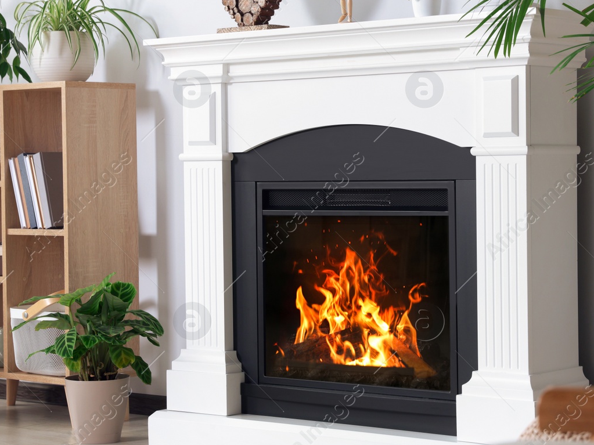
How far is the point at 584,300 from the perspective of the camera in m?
3.20

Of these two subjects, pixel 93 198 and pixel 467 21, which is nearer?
pixel 467 21

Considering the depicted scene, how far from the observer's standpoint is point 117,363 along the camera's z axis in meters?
3.53

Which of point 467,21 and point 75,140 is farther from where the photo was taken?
point 75,140

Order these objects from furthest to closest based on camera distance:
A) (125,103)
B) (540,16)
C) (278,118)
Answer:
(125,103)
(278,118)
(540,16)

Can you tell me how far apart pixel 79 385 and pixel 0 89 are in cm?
127

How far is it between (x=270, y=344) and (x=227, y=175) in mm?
594

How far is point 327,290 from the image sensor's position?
3421 mm

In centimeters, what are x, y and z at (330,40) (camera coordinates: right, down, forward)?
(10, -57, 322)

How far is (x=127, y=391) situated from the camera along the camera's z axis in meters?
3.66

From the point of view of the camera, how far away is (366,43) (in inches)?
125

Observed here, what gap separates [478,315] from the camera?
3056 millimetres

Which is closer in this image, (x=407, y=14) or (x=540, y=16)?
(x=540, y=16)

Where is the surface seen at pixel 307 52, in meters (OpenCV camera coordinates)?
(0.03, -0.54, 3.28)

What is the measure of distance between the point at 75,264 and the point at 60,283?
0.48m

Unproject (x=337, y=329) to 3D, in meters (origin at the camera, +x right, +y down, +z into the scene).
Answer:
(0.13, 0.35, 3.41)

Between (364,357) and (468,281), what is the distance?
0.48 metres

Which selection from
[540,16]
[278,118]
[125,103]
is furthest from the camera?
[125,103]

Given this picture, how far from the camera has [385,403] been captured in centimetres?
325

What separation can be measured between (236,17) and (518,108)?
109 cm

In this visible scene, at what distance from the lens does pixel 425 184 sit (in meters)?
3.16

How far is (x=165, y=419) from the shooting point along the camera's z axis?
354cm

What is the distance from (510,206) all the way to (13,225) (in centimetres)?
209
